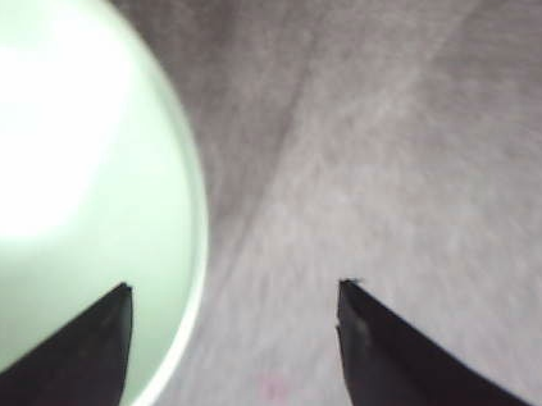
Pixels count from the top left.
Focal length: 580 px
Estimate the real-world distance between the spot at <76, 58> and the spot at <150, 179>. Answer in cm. approximately 4.3 cm
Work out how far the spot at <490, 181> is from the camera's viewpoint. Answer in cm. approximately 17.9 cm
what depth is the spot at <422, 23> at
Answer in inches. approximately 6.6 in
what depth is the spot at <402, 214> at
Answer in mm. approximately 183 mm
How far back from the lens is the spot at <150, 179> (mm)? approximately 166 mm
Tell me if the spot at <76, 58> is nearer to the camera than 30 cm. yes
